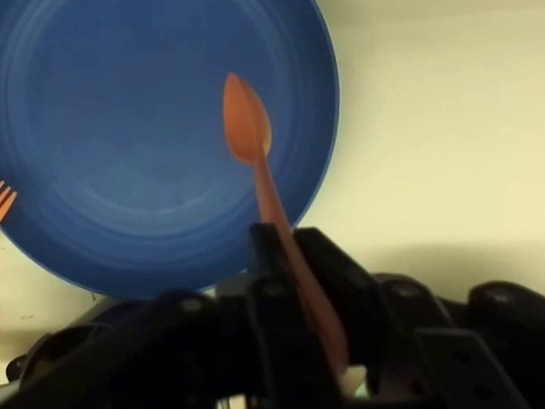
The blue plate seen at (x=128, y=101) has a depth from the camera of 38.6 cm.
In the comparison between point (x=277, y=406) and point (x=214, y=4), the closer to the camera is point (x=277, y=406).
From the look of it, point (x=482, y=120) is 38.0 cm from the camera.
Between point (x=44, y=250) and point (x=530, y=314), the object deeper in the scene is point (x=44, y=250).
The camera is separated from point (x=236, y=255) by 38.0 cm.
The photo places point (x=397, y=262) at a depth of 39.8 cm.
